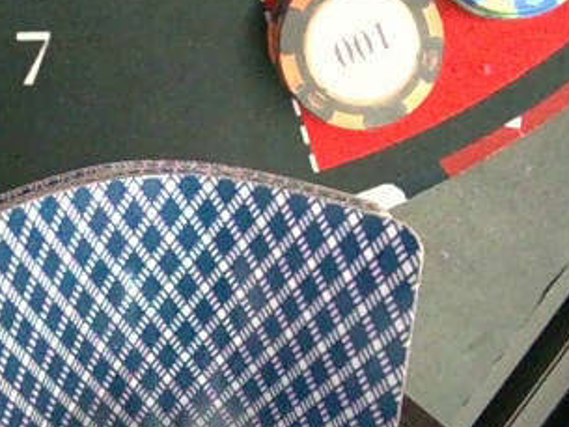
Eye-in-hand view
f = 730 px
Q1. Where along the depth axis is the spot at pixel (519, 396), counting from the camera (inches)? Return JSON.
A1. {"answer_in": 8.9}

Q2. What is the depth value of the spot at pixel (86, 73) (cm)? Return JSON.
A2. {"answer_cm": 17.6}

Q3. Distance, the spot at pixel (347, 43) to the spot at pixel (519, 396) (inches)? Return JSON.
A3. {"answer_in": 4.7}

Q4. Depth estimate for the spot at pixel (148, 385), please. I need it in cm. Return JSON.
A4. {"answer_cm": 8.2}

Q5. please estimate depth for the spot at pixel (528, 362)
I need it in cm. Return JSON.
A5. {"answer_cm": 22.6}

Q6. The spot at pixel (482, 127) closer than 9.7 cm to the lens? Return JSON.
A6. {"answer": false}

